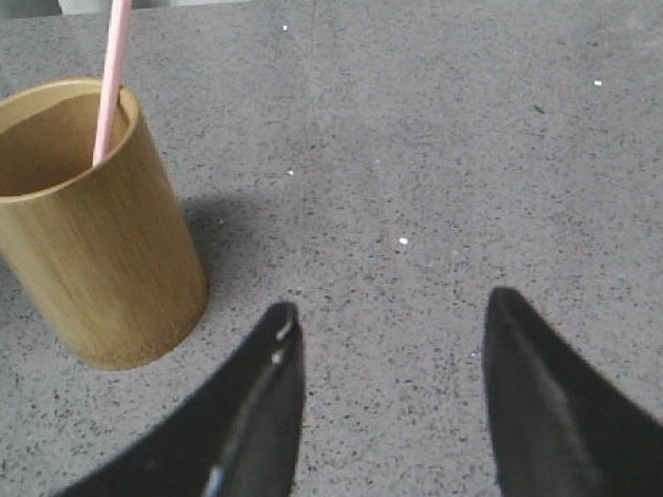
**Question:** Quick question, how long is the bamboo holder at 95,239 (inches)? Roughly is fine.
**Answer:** About 6 inches, I think.

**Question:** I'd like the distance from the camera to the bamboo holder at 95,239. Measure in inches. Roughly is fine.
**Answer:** 12 inches from the camera.

